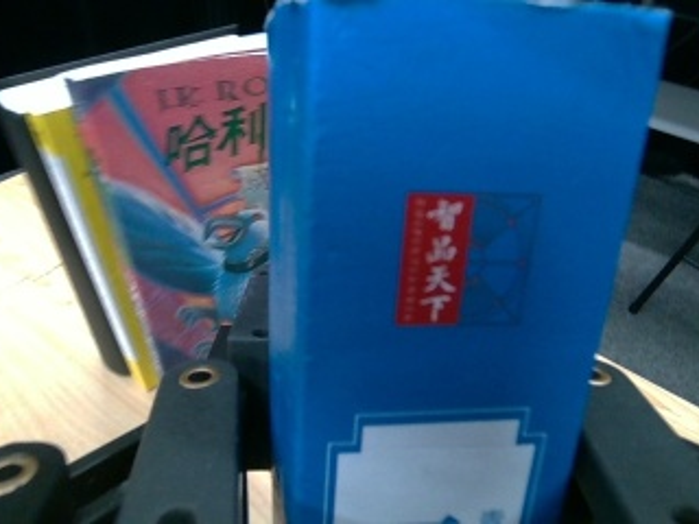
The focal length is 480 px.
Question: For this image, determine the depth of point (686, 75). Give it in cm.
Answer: 159 cm

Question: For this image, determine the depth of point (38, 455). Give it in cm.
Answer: 6 cm

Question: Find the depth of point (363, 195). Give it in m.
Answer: 0.05 m

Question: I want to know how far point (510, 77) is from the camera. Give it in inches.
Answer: 2 in

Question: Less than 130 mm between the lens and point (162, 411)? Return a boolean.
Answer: True

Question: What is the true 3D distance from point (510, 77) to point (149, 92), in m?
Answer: 0.18 m

